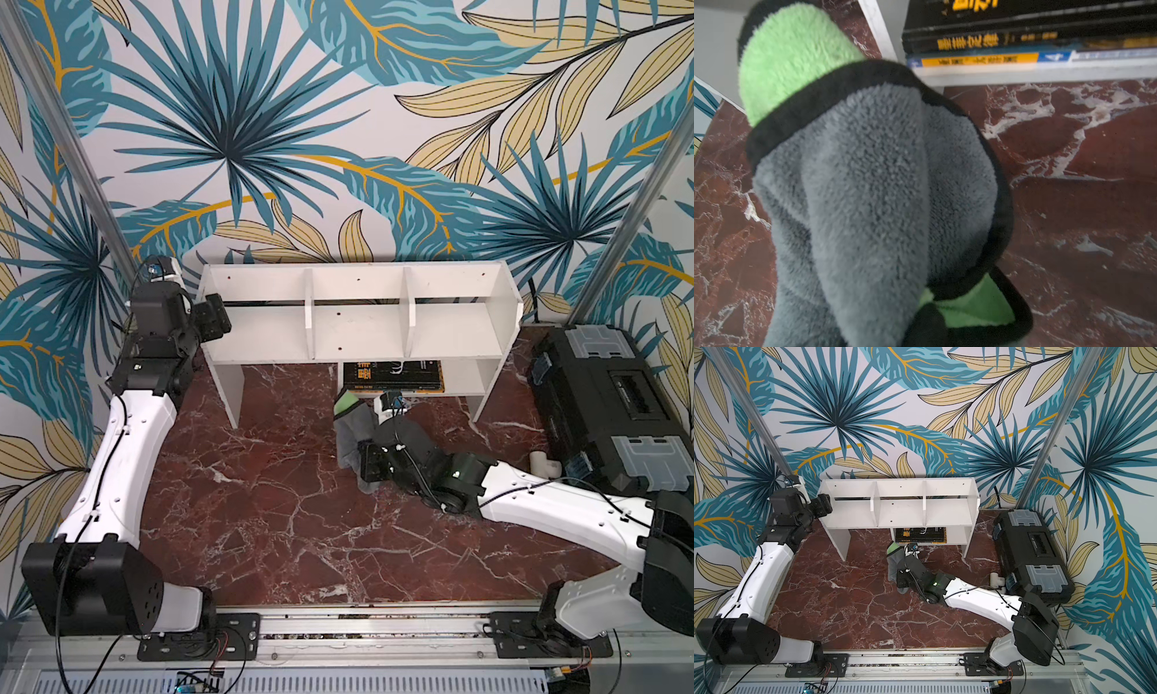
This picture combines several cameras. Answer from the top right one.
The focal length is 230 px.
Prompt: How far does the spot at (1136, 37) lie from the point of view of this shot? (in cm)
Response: Depth: 14.7 cm.

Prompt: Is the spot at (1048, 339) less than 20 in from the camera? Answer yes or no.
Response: yes

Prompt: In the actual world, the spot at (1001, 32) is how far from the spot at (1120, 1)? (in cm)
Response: My estimate is 5.6 cm.

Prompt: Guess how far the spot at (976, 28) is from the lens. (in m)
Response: Looks like 0.159 m.

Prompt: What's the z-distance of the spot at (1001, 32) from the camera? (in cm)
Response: It's 15.5 cm away.

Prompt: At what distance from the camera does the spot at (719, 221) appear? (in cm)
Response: 32.9 cm from the camera.

